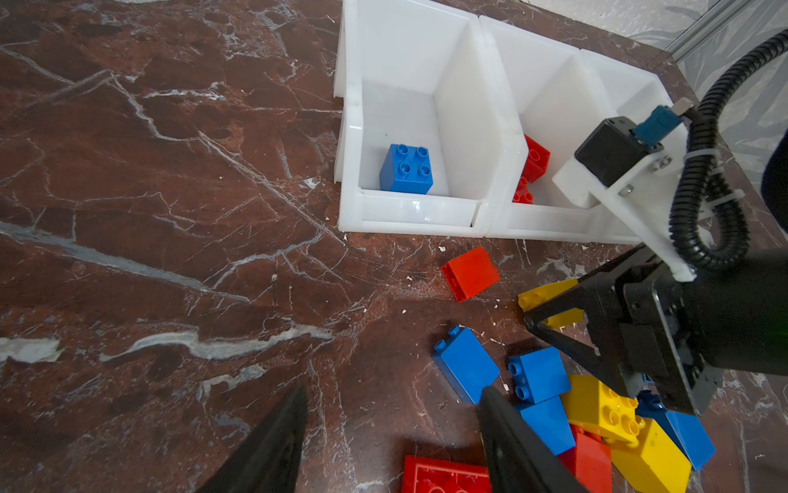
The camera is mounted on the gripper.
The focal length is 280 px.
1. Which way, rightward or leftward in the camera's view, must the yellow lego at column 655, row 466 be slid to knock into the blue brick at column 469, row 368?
leftward
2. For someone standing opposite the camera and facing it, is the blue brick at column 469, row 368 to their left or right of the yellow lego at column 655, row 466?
right
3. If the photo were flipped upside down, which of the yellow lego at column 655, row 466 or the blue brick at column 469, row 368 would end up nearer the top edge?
the yellow lego
